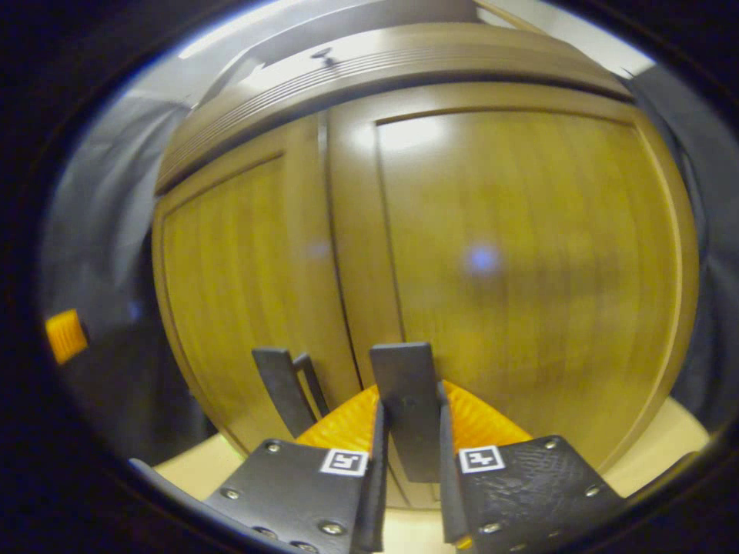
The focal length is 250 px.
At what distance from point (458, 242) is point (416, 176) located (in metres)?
0.050

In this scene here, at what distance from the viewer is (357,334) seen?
14.7 centimetres

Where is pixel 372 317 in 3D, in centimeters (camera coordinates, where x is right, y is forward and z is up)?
(0.1, 14.4, -2.7)

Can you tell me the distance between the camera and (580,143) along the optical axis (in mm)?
96

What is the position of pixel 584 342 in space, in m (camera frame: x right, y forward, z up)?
(0.139, 0.111, -0.050)

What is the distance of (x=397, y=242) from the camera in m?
0.137

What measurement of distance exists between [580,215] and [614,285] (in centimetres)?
6.0

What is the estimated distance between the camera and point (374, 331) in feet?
0.474

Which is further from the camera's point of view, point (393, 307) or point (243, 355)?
point (243, 355)

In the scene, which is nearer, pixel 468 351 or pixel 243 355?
pixel 468 351

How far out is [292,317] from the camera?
15.9 centimetres

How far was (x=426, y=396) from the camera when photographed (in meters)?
0.099

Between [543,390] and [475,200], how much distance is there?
15.1 centimetres

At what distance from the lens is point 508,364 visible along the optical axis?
0.417 ft

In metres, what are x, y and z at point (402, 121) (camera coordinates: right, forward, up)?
(0.016, 0.127, 0.113)

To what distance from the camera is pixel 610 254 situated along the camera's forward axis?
10.0 cm

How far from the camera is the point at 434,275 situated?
134 millimetres

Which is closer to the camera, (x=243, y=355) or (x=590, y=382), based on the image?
(x=590, y=382)

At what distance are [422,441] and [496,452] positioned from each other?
5.5 cm

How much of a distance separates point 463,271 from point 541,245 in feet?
0.167

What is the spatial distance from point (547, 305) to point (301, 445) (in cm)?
15.0
